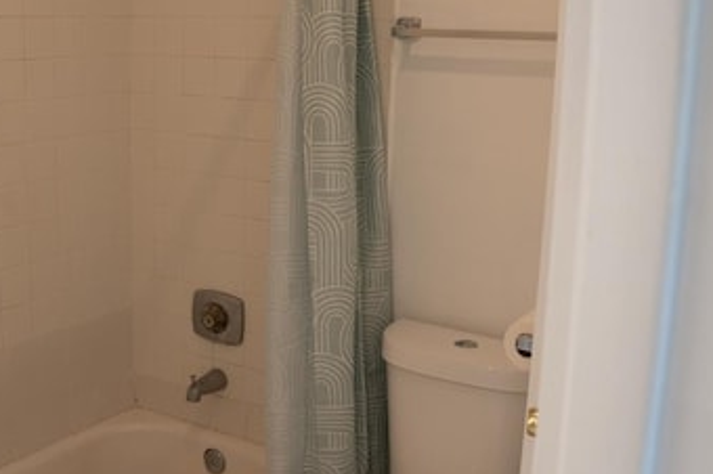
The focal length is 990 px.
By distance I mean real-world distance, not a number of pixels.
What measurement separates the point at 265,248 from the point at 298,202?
15.7 inches

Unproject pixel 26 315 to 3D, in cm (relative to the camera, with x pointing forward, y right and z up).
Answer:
(247, -85, -20)

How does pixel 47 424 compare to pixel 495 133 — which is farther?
pixel 47 424

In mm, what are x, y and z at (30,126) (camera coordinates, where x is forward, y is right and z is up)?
(2396, -810, 275)

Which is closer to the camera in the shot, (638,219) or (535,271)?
(638,219)

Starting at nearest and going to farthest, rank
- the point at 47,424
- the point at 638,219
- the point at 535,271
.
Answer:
the point at 638,219
the point at 535,271
the point at 47,424

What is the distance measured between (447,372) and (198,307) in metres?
0.87

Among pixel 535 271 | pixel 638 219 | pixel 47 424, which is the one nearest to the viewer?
pixel 638 219

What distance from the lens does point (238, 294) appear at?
8.66 feet

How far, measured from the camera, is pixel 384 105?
7.54ft

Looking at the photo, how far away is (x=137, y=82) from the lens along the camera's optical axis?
266cm

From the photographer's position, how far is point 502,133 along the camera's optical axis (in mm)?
2188

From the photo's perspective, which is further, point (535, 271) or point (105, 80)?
point (105, 80)

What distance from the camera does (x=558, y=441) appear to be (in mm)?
688

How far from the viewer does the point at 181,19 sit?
8.40 ft

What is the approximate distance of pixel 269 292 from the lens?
2.24m

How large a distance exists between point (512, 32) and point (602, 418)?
153 centimetres

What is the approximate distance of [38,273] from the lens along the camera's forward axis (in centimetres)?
249

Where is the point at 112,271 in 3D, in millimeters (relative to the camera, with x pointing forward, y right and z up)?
(2729, -688, -97)

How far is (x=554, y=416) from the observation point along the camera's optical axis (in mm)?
695

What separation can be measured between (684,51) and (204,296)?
7.20ft

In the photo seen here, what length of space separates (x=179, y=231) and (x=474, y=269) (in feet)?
2.85

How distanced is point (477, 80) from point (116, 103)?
1013 mm
